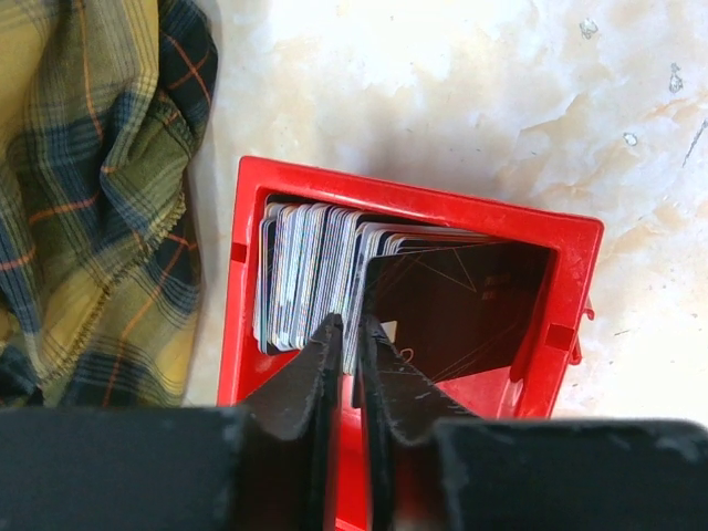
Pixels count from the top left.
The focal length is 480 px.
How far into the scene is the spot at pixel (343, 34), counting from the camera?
22.7 cm
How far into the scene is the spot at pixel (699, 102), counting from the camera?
18.0 cm
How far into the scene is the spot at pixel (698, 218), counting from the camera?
18.6 cm
